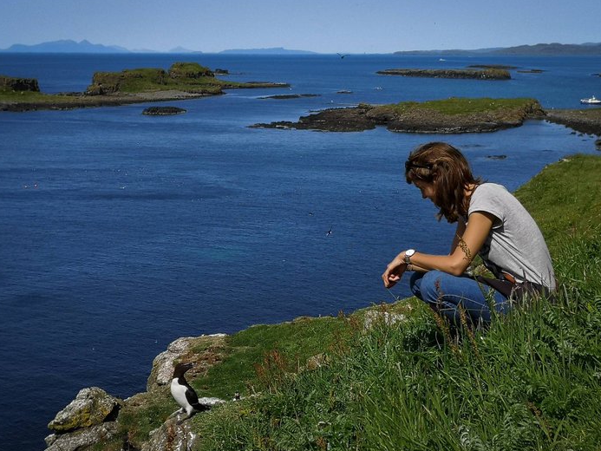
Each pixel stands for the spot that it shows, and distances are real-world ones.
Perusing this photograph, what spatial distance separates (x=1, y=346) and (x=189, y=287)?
1067cm

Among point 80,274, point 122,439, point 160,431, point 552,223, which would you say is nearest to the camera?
point 160,431

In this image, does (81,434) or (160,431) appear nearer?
(160,431)

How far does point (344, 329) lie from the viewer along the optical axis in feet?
61.5

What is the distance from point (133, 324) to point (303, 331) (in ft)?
45.0

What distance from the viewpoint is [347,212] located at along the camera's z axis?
183ft

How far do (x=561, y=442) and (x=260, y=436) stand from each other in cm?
314

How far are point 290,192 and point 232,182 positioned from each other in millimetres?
8121

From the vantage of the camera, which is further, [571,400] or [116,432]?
[116,432]

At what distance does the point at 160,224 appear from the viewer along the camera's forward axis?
53.5 metres

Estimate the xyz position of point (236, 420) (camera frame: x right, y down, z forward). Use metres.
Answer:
(-0.74, 2.25, 7.70)

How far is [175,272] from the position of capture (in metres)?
41.5

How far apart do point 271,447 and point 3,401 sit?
78.1 feet

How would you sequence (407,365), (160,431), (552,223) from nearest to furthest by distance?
(407,365) < (160,431) < (552,223)

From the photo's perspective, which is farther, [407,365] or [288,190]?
[288,190]

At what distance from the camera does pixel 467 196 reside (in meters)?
6.81

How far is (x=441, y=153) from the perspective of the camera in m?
6.71

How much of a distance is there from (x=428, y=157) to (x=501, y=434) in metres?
2.80

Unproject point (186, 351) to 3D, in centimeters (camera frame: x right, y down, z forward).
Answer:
(-420, 463, 2451)

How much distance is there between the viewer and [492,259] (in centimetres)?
678

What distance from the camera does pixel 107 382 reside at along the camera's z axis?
2841 centimetres

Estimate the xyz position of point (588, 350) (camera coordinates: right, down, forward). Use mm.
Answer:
(2543, 1107, 5927)

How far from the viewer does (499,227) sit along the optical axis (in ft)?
21.6
